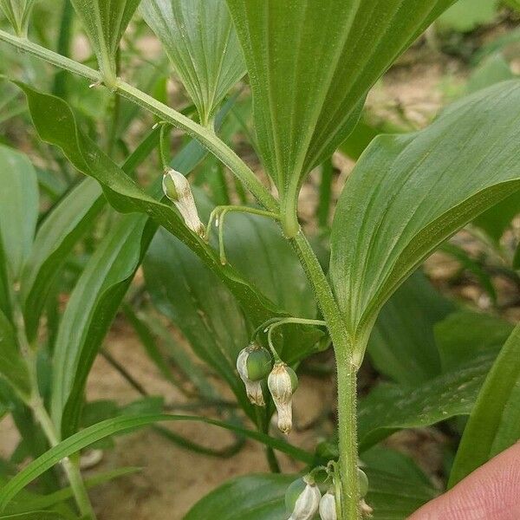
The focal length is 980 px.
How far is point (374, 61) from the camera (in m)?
0.189
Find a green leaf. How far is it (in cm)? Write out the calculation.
Position in the image: (131, 192)
Edges: (16, 83), (276, 315)
Apparent span = √((276 − 16)² + (315 − 83)²) = 348 px
Actual span ≈ 7.2 cm
Distance = focal length × actual span / apparent span = 980 × 7.2 / 348 = 20.3 cm
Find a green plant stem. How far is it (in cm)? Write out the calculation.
Position in the image: (343, 380)
Edges: (302, 234), (359, 517)
Apparent span = √((359 − 302)² + (517 − 234)²) = 289 px
Actual span ≈ 6.2 cm
Distance = focal length × actual span / apparent span = 980 × 6.2 / 289 = 21.0 cm
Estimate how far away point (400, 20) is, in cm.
18.2
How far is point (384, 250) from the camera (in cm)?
21.9
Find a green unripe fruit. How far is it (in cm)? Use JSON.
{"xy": [258, 364], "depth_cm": 21.1}
